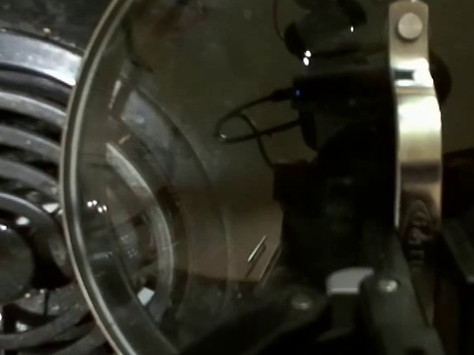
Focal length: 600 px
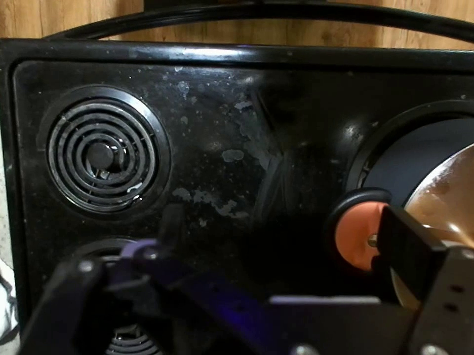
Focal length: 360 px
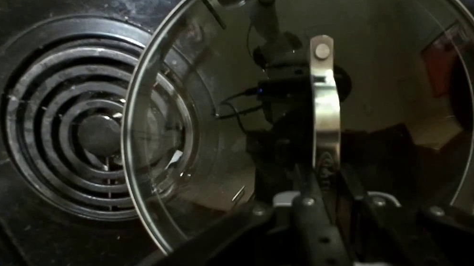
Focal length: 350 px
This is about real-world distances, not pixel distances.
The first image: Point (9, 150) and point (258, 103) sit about 9.7cm from each other.
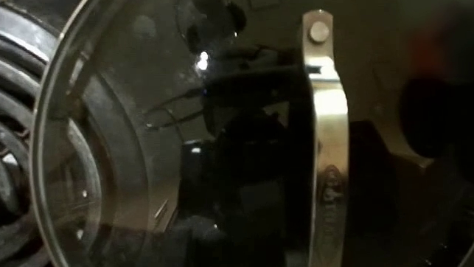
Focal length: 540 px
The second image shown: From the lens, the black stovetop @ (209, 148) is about 47.5cm away.
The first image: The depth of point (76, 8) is 22.7cm.
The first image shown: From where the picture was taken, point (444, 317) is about 14.6cm away.
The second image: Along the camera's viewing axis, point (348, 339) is 8.5cm out.
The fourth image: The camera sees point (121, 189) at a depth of 24.6cm.
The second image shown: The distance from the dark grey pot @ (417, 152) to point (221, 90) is 23.1cm.
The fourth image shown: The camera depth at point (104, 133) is 24.1cm.
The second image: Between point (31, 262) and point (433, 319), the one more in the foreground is point (433, 319).
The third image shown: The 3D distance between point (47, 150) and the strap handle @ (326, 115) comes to 22.8cm.
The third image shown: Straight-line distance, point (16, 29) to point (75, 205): 14.4cm.
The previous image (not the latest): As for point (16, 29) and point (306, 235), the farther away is point (16, 29).
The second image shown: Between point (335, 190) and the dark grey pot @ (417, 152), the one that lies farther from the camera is point (335, 190).
